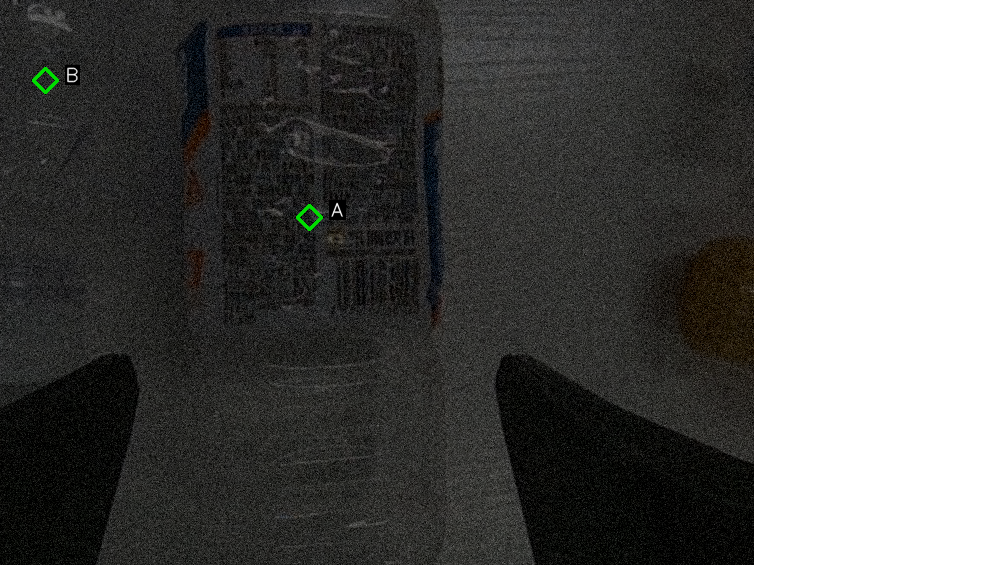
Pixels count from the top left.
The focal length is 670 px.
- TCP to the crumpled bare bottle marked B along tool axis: 5.3 cm
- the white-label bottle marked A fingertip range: 3.3 cm
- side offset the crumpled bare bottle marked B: 6.1 cm to the left
